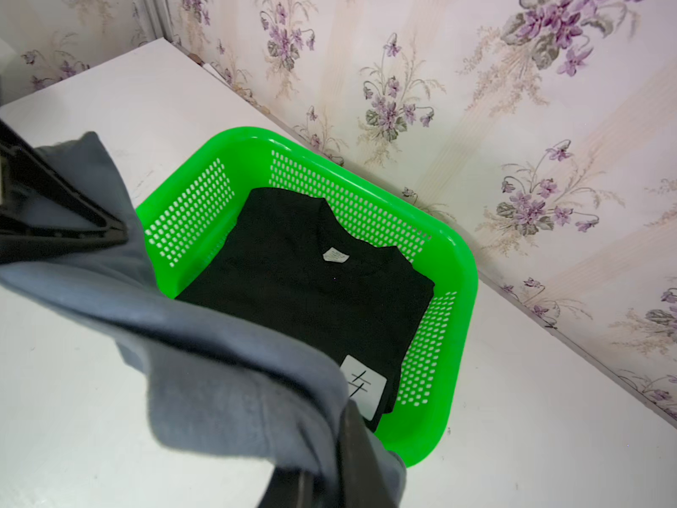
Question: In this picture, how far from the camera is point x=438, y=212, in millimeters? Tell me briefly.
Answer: The z-distance from the camera to point x=438, y=212 is 484mm.

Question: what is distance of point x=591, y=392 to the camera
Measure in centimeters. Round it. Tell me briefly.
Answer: The camera is separated from point x=591, y=392 by 43cm.

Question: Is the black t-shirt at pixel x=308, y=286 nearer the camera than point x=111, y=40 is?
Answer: Yes

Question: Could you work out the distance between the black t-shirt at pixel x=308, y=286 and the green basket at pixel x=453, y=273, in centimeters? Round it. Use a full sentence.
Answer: The direct distance between the black t-shirt at pixel x=308, y=286 and the green basket at pixel x=453, y=273 works out to 19cm.

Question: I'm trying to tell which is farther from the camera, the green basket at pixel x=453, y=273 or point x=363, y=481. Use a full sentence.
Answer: Of the green basket at pixel x=453, y=273 and point x=363, y=481, the one with the larger depth is the green basket at pixel x=453, y=273.

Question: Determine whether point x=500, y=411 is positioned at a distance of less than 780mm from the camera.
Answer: Yes

